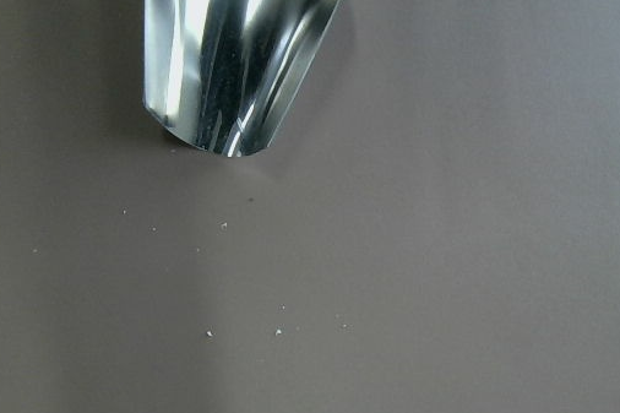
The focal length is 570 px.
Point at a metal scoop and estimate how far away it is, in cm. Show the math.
Pixel: (235, 18)
Endpoints: (145, 53), (314, 53)
Size in pixels = 314 - 145 = 169 px
Actual size ≈ 8.4 cm
Depth = focal length * actual size / size in pixels = 570 * 8.4 / 169 = 28.3 cm
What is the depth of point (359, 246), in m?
0.324
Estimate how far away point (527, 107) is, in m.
0.322
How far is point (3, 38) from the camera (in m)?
0.305
